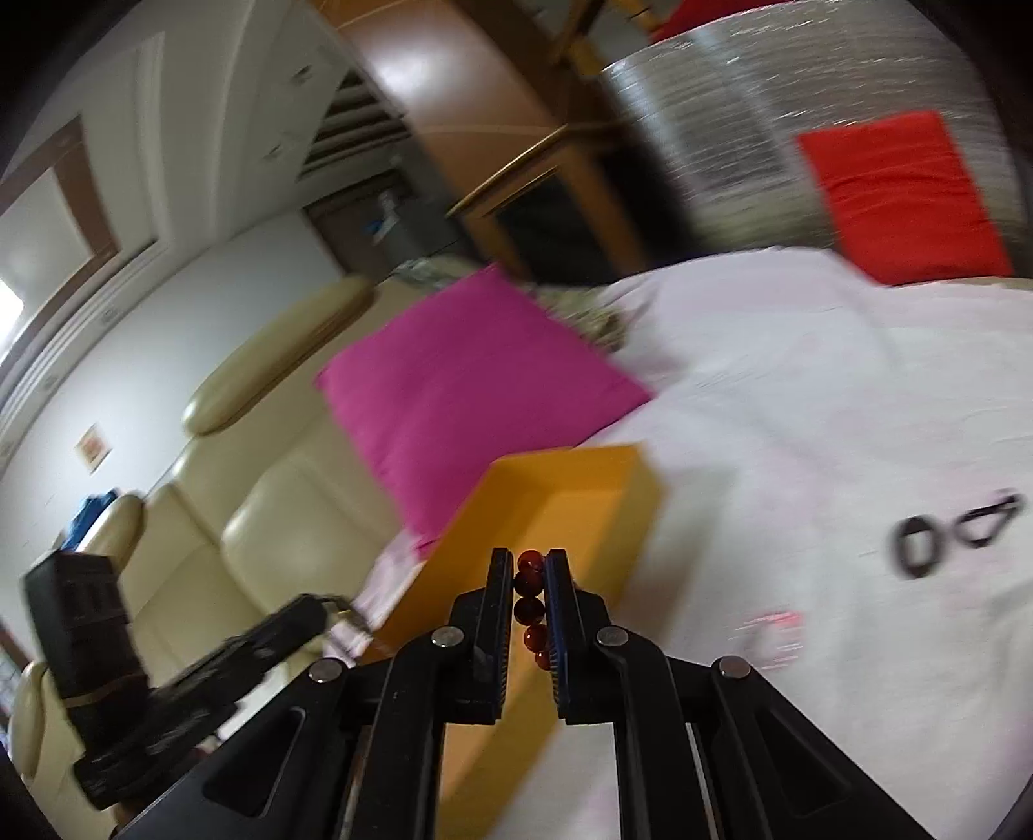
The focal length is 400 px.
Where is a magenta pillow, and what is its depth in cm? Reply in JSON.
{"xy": [471, 377], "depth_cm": 51.5}
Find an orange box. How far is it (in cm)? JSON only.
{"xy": [589, 503], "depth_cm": 40.5}
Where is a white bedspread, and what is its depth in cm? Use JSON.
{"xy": [823, 406], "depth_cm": 31.2}
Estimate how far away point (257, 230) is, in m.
3.021
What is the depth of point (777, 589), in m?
0.220
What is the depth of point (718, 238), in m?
0.826
